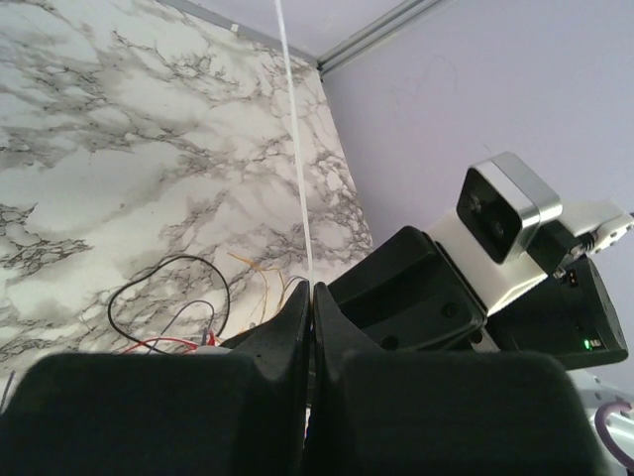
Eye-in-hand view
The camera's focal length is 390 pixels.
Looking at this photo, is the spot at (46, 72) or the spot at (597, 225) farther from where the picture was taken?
the spot at (46, 72)
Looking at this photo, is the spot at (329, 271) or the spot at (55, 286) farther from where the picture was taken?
the spot at (329, 271)
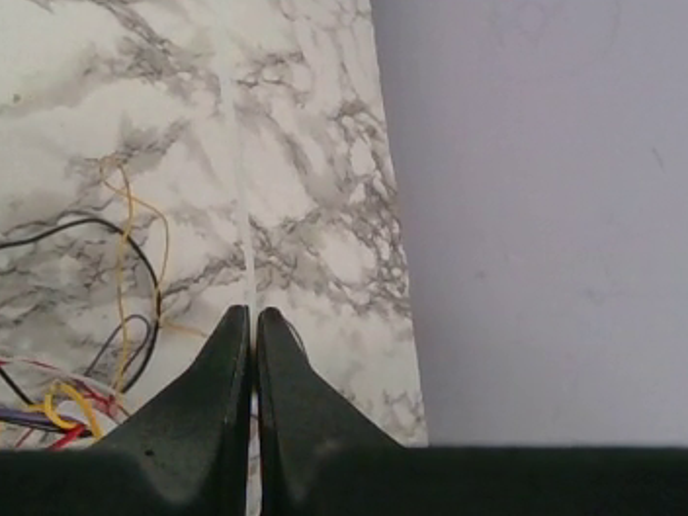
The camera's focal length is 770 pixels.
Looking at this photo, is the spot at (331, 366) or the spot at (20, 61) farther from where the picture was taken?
the spot at (331, 366)
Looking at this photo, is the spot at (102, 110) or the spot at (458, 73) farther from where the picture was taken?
the spot at (458, 73)
